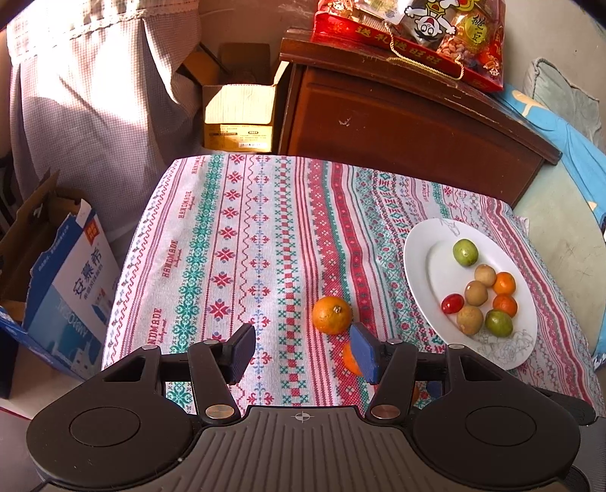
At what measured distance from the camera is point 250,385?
0.596ft

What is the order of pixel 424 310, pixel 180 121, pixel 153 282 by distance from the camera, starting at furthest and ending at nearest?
pixel 180 121 > pixel 424 310 > pixel 153 282

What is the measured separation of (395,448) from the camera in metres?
0.045

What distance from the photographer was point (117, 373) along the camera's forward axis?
0.068 meters

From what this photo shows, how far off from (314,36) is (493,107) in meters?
0.286

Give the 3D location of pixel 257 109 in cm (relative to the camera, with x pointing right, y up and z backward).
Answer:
(-7.9, 25.7, -42.6)

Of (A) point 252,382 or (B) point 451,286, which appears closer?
(A) point 252,382

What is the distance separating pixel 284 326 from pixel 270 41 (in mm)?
688

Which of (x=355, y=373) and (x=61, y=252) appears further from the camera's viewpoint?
(x=61, y=252)

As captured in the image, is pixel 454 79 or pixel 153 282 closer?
pixel 153 282

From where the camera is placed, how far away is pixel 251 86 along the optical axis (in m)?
0.398

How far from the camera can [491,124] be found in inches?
11.76

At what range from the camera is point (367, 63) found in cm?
25.5

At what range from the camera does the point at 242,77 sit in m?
0.574

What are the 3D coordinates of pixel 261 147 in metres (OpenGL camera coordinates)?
(-0.080, 0.212, -0.492)

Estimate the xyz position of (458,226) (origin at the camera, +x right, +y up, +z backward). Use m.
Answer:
(0.206, 0.047, -0.335)

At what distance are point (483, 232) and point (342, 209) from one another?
0.231 m

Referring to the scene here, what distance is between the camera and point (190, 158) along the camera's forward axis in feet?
1.049

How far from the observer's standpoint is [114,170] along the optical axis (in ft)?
1.244

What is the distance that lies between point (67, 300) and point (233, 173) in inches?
12.60

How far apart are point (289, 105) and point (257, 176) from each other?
0.346 feet

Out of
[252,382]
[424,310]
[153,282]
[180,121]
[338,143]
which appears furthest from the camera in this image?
[180,121]

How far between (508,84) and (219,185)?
0.698m
